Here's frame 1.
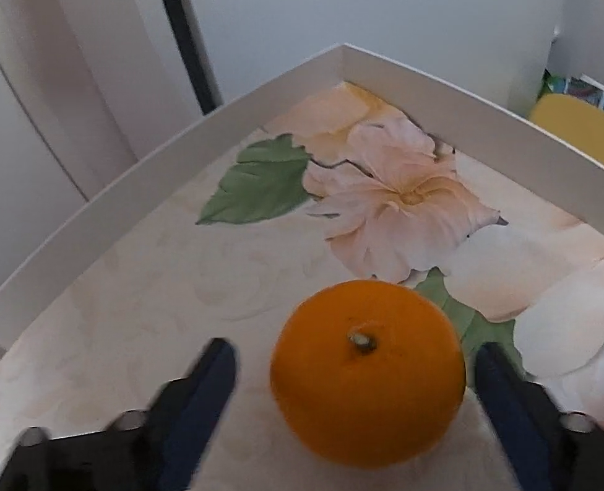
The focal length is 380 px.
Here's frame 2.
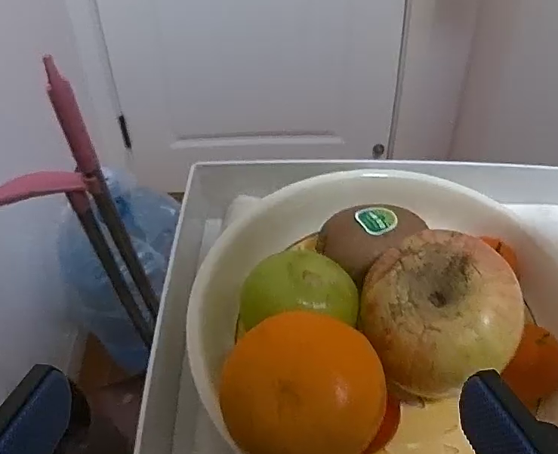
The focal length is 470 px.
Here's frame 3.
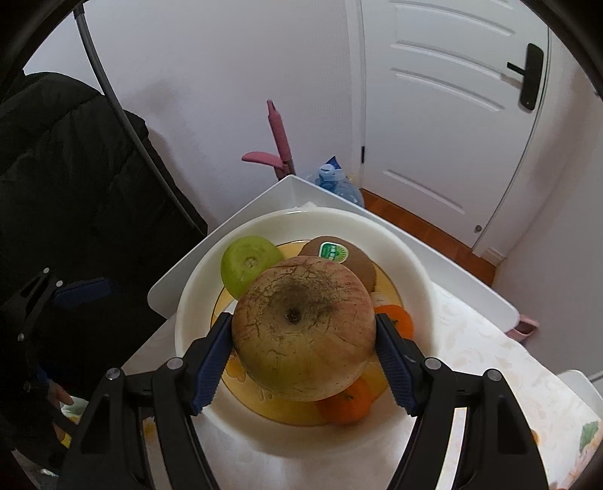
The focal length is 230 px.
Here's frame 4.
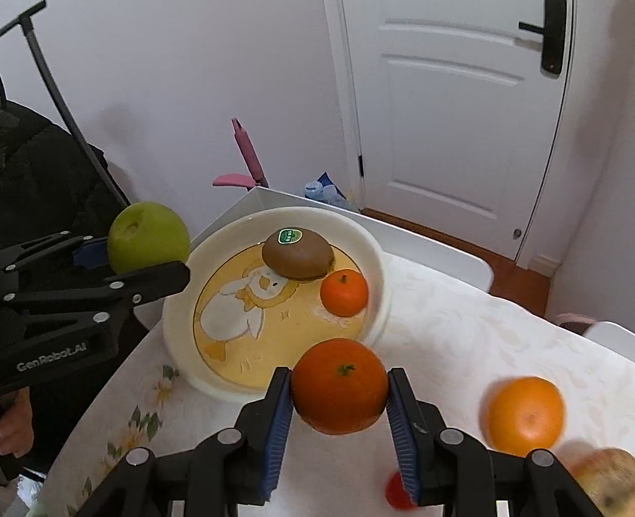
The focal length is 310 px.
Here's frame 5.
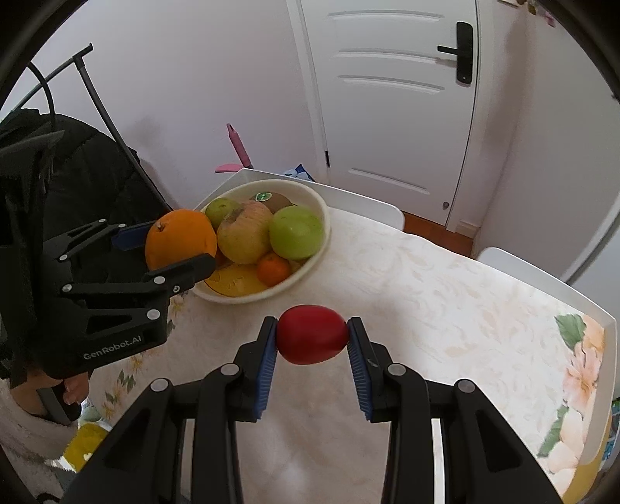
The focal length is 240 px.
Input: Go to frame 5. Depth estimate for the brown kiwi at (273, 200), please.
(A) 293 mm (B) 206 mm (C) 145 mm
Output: A
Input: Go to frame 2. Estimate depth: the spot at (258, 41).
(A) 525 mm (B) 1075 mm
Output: B
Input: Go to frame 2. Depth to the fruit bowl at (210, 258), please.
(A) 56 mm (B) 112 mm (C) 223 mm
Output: C
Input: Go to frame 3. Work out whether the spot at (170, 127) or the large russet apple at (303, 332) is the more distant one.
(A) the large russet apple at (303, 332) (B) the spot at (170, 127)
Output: B
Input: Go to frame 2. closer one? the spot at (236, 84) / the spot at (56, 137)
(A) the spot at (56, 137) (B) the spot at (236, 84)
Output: A
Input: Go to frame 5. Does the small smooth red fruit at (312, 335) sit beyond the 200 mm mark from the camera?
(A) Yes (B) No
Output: B
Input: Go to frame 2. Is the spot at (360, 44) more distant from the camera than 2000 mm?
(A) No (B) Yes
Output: A
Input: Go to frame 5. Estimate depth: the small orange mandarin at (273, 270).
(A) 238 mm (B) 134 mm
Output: A
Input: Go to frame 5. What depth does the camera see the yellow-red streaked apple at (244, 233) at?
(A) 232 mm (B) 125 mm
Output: A
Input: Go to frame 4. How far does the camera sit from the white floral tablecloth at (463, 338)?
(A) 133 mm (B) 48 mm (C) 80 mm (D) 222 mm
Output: D
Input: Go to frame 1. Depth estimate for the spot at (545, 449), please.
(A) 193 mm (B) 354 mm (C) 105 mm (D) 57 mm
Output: D
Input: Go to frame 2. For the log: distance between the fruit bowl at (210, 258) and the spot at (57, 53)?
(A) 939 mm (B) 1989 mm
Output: A
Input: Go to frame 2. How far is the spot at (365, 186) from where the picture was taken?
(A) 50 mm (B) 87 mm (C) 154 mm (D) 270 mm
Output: D
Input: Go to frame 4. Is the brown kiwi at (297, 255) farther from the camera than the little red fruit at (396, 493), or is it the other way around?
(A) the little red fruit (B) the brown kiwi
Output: B
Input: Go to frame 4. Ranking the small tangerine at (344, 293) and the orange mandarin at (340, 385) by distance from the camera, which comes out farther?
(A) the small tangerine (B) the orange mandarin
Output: A
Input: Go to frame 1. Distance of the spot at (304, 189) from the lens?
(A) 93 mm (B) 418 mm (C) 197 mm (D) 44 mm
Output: C
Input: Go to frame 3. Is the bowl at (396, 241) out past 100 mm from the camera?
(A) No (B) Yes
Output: B
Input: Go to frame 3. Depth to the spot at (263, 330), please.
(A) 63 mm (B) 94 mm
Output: B
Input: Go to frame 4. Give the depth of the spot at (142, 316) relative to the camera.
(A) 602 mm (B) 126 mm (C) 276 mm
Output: C
